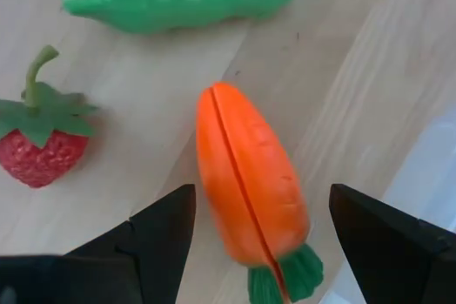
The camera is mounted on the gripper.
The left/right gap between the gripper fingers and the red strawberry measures 7.5 centimeters left.
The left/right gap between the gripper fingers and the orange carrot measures 0.6 centimeters left.
